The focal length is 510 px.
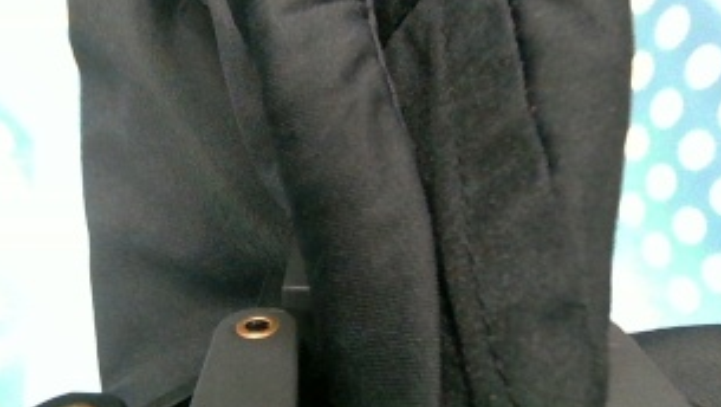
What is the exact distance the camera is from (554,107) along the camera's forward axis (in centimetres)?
6.6

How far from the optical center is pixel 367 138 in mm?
69

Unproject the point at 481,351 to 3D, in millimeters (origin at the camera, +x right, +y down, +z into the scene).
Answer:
(15, 19, 65)

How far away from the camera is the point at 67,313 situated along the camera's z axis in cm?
14.9

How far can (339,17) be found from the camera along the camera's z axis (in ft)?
0.237

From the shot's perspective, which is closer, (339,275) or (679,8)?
(339,275)

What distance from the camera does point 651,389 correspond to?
6.7 cm

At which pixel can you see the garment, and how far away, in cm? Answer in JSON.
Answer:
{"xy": [438, 152], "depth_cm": 7.0}

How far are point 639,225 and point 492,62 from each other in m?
0.123

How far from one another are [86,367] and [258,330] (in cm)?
8.1

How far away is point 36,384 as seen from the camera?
13.2 centimetres

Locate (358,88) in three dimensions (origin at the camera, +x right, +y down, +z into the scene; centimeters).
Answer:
(0.0, -1.6, 7.1)

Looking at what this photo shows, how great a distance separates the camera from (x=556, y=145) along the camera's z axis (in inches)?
2.57

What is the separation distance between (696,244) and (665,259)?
0.012 meters

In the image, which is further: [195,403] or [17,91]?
[17,91]

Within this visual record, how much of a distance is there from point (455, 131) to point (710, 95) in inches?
4.18

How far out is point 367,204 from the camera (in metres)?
0.068

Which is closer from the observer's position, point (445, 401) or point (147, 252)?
point (445, 401)
